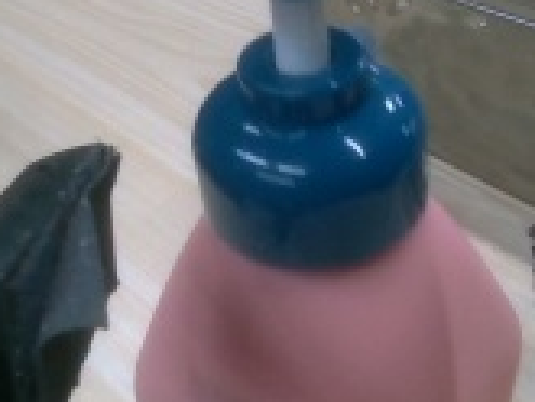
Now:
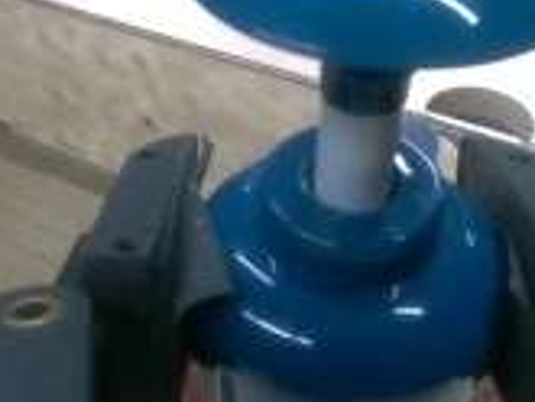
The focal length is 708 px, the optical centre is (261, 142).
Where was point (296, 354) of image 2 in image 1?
moved
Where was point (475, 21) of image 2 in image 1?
moved
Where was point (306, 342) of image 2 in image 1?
moved
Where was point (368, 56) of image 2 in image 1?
on the gripper
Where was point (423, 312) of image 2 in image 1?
moved
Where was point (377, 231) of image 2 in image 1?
moved
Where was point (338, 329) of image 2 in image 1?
moved
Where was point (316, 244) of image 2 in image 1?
moved
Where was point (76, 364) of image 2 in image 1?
on the gripper
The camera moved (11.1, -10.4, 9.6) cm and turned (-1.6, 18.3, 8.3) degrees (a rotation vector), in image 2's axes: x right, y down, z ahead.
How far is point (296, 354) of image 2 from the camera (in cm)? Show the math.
Same point in image 1: it moved, so can't triangulate
Depth by eye ≈ 7.5 cm
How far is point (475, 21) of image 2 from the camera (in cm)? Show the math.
Same point in image 1: it moved, so can't triangulate
Depth by eye ≈ 5.9 cm
